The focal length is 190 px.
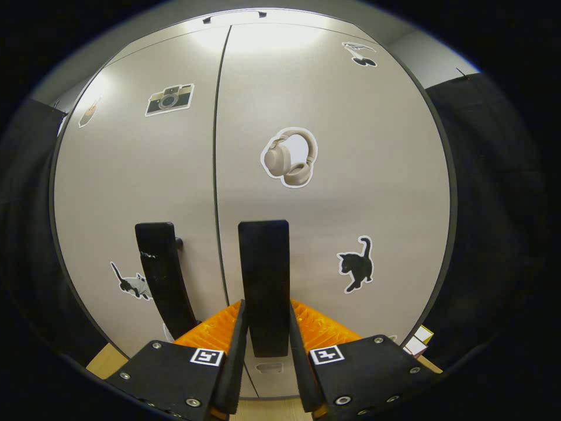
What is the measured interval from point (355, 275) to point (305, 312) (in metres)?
0.074

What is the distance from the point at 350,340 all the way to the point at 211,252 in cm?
13.6

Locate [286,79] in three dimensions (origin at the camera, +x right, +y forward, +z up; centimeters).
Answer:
(1.0, 15.1, 15.6)

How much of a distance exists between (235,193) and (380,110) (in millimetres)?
186

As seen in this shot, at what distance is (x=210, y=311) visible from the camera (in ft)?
0.514

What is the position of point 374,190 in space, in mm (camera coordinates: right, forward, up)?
(89, 161, 21)

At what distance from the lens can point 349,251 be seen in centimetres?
16.2

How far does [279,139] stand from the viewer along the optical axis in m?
0.153

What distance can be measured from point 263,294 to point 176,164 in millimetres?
148

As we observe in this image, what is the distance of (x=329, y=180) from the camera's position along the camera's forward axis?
158 mm

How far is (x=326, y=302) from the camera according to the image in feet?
0.541

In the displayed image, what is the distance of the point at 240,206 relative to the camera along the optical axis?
155 mm

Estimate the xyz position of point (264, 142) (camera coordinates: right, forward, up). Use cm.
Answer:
(-1.3, 15.3, 6.7)

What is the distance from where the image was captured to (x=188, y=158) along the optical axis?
151 millimetres

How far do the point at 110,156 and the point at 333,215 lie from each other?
0.819 feet

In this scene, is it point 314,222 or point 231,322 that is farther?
point 314,222

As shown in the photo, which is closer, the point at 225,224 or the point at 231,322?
the point at 231,322

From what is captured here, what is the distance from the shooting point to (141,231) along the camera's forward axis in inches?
3.89

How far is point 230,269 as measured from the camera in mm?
156

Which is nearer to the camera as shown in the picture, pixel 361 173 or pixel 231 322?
pixel 231 322

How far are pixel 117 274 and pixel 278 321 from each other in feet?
0.626
